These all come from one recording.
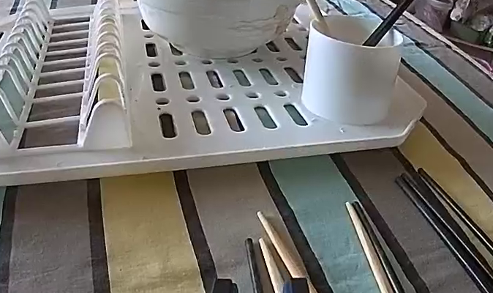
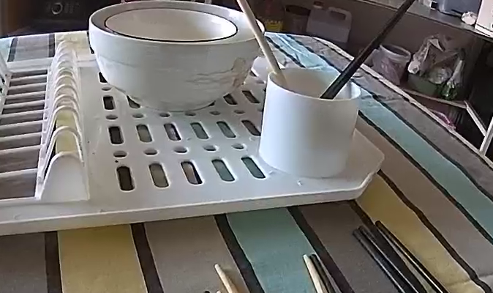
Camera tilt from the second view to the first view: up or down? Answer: Down
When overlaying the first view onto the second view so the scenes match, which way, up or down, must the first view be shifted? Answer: Down
